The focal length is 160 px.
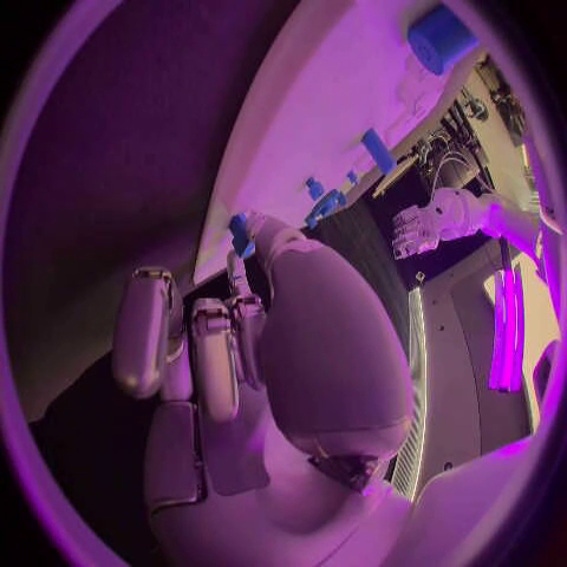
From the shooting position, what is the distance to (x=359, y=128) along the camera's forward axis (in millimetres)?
96

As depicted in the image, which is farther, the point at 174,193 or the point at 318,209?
the point at 318,209

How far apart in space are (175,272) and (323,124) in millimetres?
148

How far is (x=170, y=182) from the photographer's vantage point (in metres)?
0.06

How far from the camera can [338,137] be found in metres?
0.09

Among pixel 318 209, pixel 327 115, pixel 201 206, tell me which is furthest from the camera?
pixel 318 209

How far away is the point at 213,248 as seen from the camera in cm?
14.1

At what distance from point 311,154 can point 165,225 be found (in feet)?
0.33

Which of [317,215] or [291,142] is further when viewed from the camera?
[317,215]

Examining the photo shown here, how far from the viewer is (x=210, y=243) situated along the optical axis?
13.0 cm

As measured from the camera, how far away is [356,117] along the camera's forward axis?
0.08m

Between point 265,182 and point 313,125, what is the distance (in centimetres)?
3.8

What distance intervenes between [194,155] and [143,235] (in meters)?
0.05

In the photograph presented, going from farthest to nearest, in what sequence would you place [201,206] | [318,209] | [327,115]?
1. [318,209]
2. [201,206]
3. [327,115]

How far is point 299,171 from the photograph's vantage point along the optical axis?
0.10 m

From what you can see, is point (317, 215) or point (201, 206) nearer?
point (201, 206)

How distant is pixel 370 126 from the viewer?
0.337 ft

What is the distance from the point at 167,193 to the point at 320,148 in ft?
0.32

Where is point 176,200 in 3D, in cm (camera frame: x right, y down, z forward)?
(-5.7, -3.7, 7.4)

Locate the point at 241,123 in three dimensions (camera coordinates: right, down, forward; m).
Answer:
(-0.017, -0.060, 0.059)

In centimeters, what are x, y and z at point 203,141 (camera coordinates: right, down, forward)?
(-3.5, -5.3, 5.9)

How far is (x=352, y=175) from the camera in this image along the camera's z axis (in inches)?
9.13

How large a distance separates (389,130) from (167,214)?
27.5 cm
